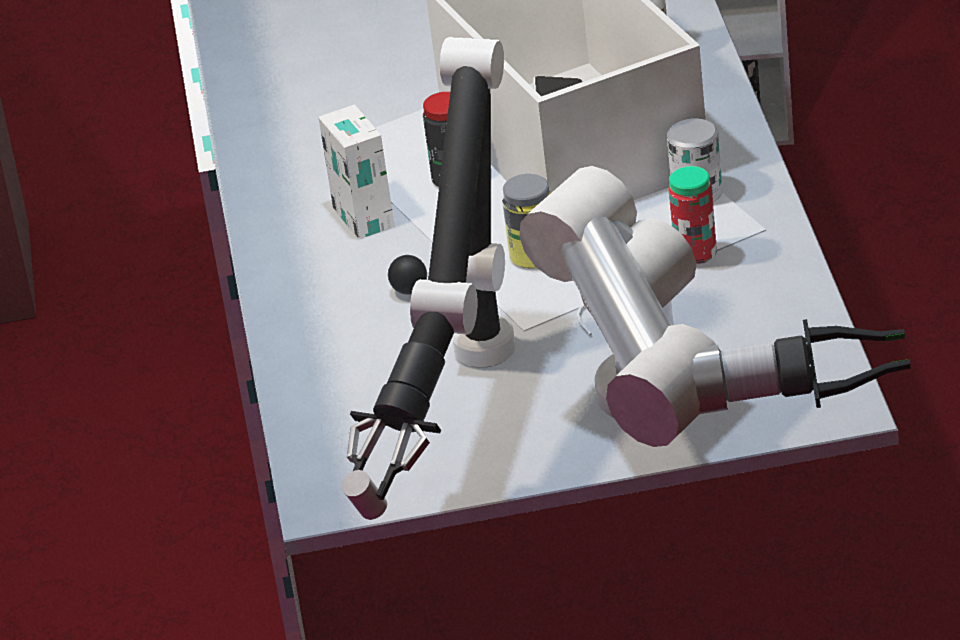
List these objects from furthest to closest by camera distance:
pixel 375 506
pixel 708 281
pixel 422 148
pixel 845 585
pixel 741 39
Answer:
pixel 741 39
pixel 845 585
pixel 422 148
pixel 708 281
pixel 375 506

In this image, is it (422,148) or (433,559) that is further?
(433,559)

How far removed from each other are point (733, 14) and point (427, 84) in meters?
1.491

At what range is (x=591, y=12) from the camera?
5.214 metres

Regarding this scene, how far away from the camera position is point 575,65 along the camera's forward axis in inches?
208.23

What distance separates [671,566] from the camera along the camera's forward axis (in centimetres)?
567.6

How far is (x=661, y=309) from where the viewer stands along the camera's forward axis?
435.8 cm

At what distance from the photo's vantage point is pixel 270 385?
15.486 feet

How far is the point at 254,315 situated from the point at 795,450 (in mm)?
843

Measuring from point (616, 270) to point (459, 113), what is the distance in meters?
0.311

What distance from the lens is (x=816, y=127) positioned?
6696 millimetres

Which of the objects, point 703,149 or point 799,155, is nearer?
point 703,149

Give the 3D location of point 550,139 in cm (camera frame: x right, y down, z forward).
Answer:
(10.0, -25.7, 486.2)

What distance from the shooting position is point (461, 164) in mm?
4458

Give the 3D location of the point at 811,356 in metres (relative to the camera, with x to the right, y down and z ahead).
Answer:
(0.415, 0.046, 4.270)

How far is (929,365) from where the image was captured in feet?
19.822

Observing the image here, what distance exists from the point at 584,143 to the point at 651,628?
1.014 metres
